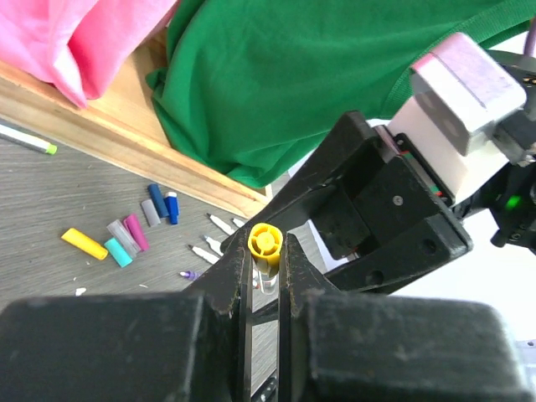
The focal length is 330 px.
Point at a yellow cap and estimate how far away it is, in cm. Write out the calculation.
Pixel: (71, 236)
Opposite edges: (66, 232), (106, 255)
Size in pixels = √((106 - 66)² + (255 - 232)²) = 46 px
True size ≈ 4.1 cm
Distance = focal length · true size / size in pixels = 330 · 4.1 / 46 = 29.4 cm
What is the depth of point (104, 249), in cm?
31.1
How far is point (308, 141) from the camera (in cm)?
41.5
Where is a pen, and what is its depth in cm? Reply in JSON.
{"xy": [18, 136], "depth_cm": 28.5}
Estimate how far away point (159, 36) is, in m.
0.471
